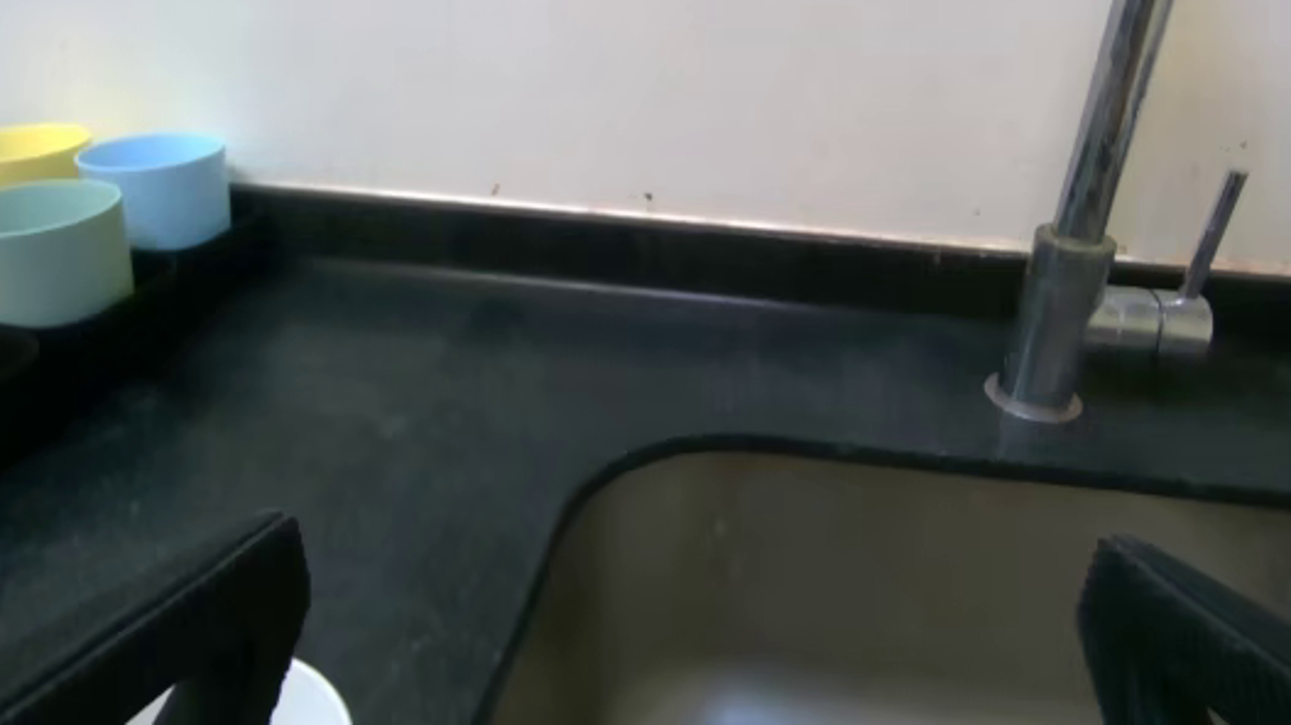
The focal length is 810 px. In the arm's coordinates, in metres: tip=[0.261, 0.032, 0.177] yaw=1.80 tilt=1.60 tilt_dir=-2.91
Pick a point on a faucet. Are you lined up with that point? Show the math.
Faucet: at (1098, 162)
Going straight down, the gripper lands: below the picture
Gap right in the picture ≈ 0.169 m
Gap up in the picture ≈ 0.266 m
Picture right, in the arm's axes = (cos(yaw), sin(yaw)) = (cos(1.80), sin(1.80)) = (-0.227, 0.974)
Picture up, in the arm's axes = (-sin(yaw), cos(yaw)) = (-0.974, -0.227)
Move = gap right · picture right + gap up · picture up = 0.169 · (-0.227, 0.974) + 0.266 · (-0.974, -0.227) = (-0.297, 0.104) m
New position = tip + move = (0.261, 0.032) + (-0.297, 0.104) = (-0.036, 0.136) m
Length of the move = √((-0.297)² + 0.104²) = 0.315 m
Lined up (within 0.02 m)? 0.315 ≥ 0.02, so no
